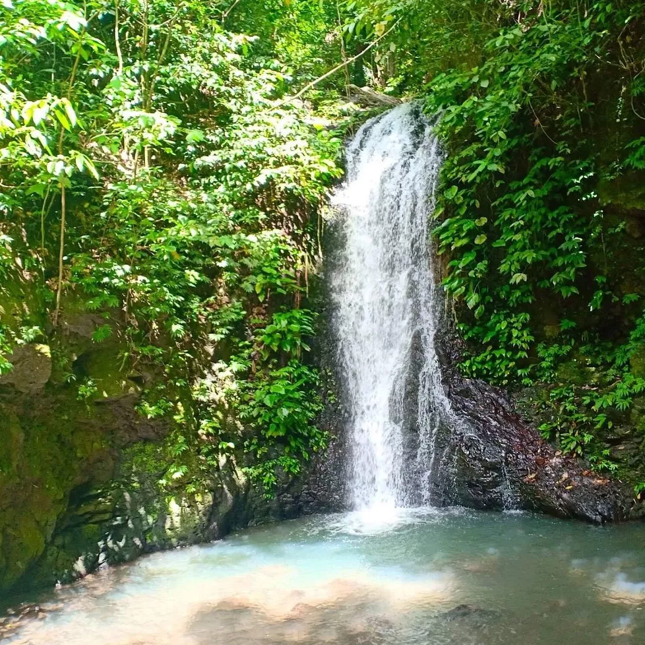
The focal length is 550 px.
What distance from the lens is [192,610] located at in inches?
158

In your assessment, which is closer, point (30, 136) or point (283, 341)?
point (30, 136)

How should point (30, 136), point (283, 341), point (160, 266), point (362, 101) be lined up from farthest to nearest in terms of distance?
point (362, 101)
point (283, 341)
point (160, 266)
point (30, 136)

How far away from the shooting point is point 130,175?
240 inches

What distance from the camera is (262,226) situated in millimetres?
7170

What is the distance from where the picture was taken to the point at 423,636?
349cm

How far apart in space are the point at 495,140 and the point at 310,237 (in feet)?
9.23

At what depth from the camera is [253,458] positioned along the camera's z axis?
621cm

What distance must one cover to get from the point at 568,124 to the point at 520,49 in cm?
113

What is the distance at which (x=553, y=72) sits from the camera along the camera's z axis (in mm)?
6034

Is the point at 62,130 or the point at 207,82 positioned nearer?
the point at 62,130

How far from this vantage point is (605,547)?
4.74m

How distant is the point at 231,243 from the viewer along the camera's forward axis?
5.92m

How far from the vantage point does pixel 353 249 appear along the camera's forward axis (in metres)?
7.80

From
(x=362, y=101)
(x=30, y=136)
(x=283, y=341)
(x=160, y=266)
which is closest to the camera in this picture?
(x=30, y=136)

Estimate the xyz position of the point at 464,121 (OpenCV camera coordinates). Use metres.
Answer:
(1.70, -2.41, 6.53)

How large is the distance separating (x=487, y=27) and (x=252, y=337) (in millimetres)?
4744

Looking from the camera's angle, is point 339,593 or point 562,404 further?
point 562,404

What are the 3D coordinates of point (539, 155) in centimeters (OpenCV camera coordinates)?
(260, -200, 656)

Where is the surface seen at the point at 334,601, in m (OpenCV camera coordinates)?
(0.09, 2.07, 4.05)

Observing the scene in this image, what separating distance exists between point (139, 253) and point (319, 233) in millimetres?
2943

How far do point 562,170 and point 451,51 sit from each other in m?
2.28

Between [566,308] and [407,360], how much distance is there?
1999 millimetres
